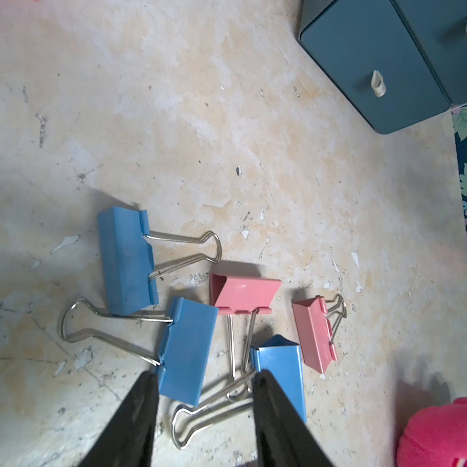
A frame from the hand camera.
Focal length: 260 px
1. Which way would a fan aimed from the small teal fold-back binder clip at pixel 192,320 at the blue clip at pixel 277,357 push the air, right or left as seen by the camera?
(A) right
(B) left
A
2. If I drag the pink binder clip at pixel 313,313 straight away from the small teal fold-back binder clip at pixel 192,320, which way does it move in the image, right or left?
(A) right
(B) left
A
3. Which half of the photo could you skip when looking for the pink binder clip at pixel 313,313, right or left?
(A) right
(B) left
B
